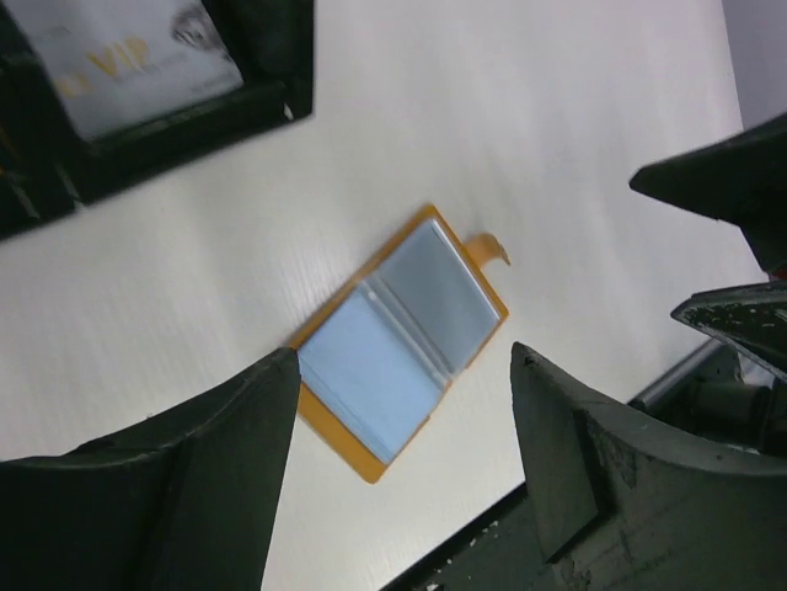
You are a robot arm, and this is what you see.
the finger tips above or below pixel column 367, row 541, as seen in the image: above
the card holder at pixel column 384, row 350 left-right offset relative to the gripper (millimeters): 11 left
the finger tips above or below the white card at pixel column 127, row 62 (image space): below
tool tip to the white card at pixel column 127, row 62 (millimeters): 201
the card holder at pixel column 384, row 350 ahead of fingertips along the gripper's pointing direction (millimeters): 86
